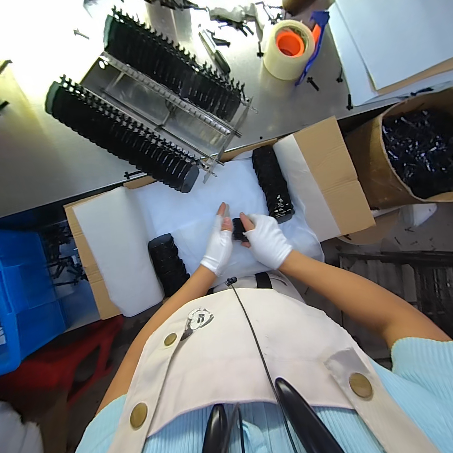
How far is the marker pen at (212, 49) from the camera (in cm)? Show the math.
Edge pixels: (201, 29), (228, 75)
True size parallel to the image plane ≈ 13.2 cm
Apparent size = √((228 − 201)² + (75 − 29)²) = 53 px
Focal length ≈ 190 px
Depth = focal length × true size / apparent size = 190 × 13.2 / 53 = 47.3 cm
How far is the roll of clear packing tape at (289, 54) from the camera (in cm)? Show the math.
Edge pixels: (288, 19), (288, 81)
True size parallel to the image plane ≈ 15.1 cm
Apparent size = 81 − 19 = 62 px
Depth = focal length × true size / apparent size = 190 × 15.1 / 62 = 46.3 cm
